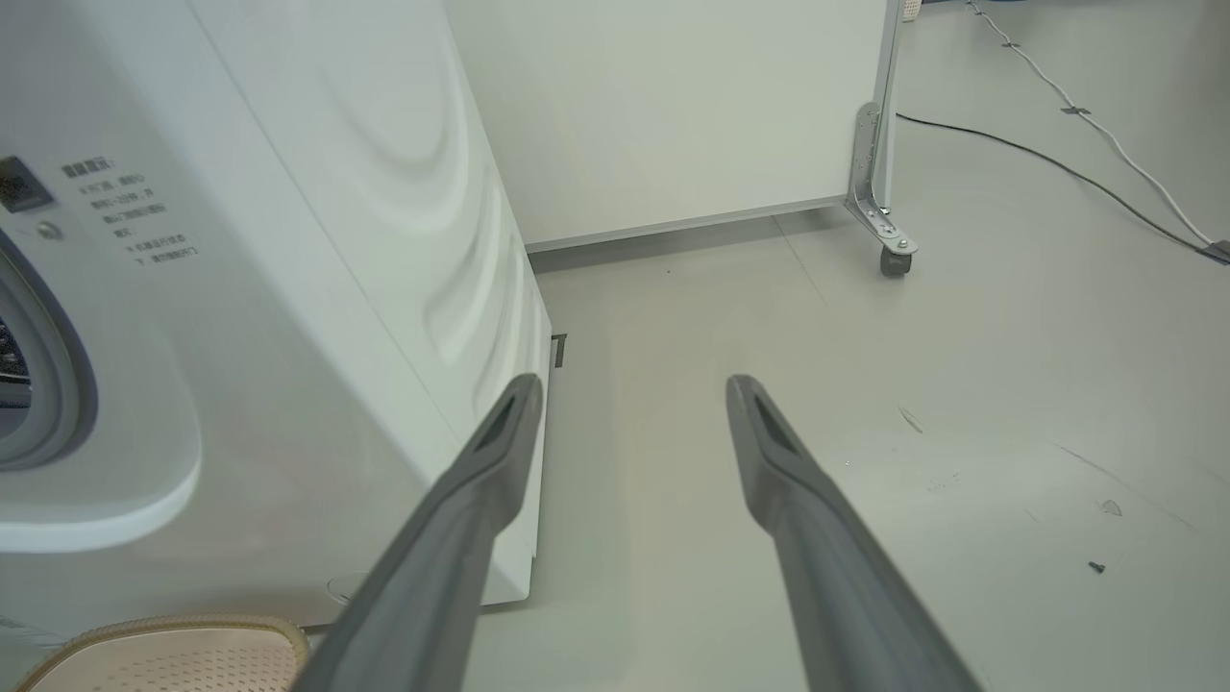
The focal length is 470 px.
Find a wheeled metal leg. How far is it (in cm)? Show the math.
Pixel: (898, 251)
Endpoints: (855, 130), (894, 275)
Size in the image = √((894 − 855)² + (275 − 130)²) = 150 px
True size ≈ 25.6 cm
Depth = focal length × true size ÷ size in the image = 470 × 25.6 ÷ 150 = 80.2 cm
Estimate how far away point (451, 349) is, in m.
0.381
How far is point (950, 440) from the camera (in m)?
0.552
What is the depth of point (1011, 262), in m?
0.763
